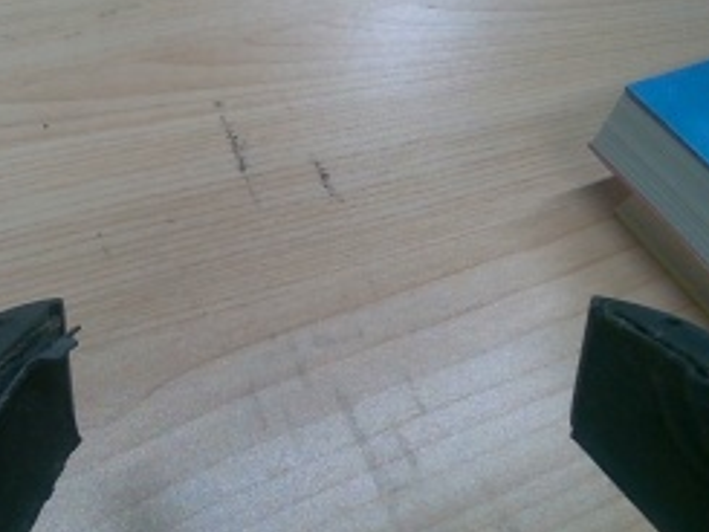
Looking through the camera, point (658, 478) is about 84 millimeters away.
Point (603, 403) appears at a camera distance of 94 millimeters.
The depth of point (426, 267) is 168 millimeters.
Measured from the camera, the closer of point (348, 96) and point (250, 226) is point (250, 226).
